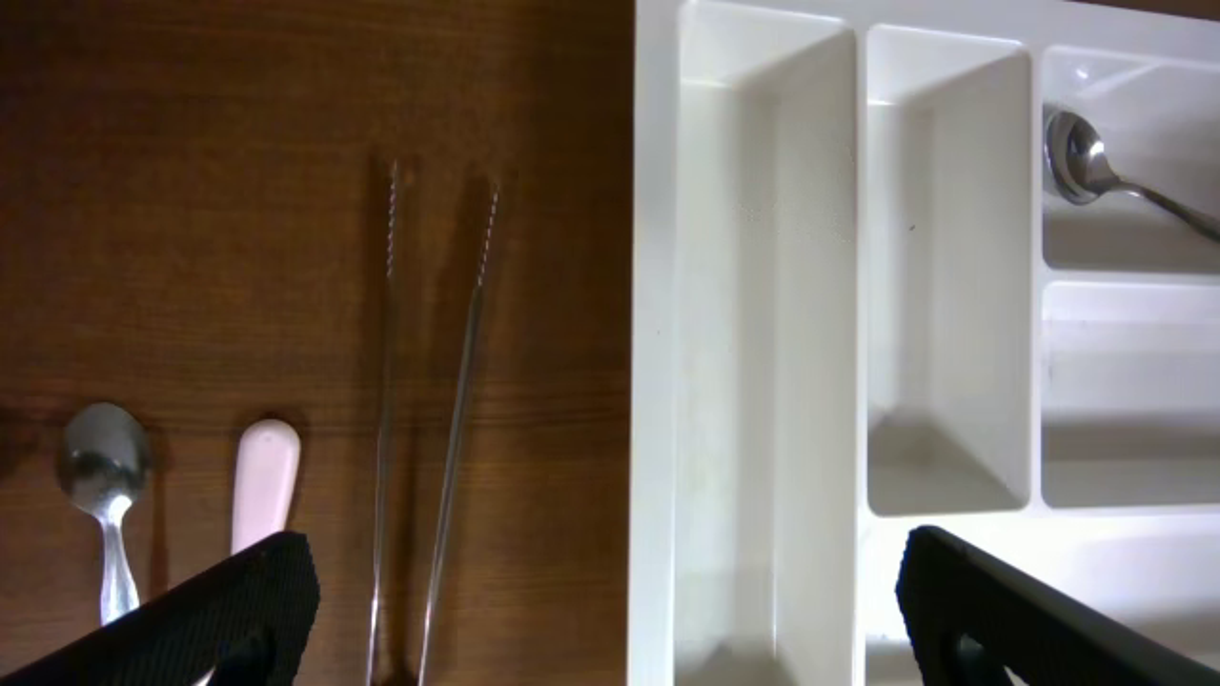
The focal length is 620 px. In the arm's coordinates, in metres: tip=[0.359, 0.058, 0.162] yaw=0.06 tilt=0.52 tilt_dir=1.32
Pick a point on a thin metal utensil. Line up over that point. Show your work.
Thin metal utensil: at (477, 294)
Where the gripper would land: (538, 440)
Gap right in the picture ≈ -0.027 m
Gap up in the picture ≈ 0.061 m
Picture right, in the arm's axes = (cos(yaw), sin(yaw)) = (cos(0.06), sin(0.06)) = (0.998, 0.060)
Picture up, in the arm's axes = (-sin(yaw), cos(yaw)) = (-0.060, 0.998)
Move = gap right × picture right + gap up × picture up = -0.027 × (0.998, 0.060) + 0.061 × (-0.060, 0.998) = (-0.031, 0.059) m
Goal = tip + move = (0.359, 0.058) + (-0.031, 0.059) = (0.328, 0.117) m
Length of the move = √((-0.031)² + 0.059²) = 0.067 m
Lined up before the move (within 0.02 m)? 0.067 ≥ 0.02, so no
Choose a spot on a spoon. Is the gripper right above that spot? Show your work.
Spoon: at (1087, 180)
Where the gripper would land: (538, 440)
Gap right in the picture ≈ 0.261 m
Gap up in the picture ≈ 0.125 m
Picture right, in the arm's axes = (cos(yaw), sin(yaw)) = (cos(0.06), sin(0.06)) = (0.998, 0.060)
Picture up, in the arm's axes = (-sin(yaw), cos(yaw)) = (-0.060, 0.998)
Move = gap right × picture right + gap up × picture up = 0.261 × (0.998, 0.060) + 0.125 × (-0.060, 0.998) = (0.253, 0.140) m
Goal = tip + move = (0.359, 0.058) + (0.253, 0.140) = (0.612, 0.198) m
Length of the move = √(0.253² + 0.140²) = 0.289 m
Lined up (within 0.02 m)? 0.289 ≥ 0.02, so no
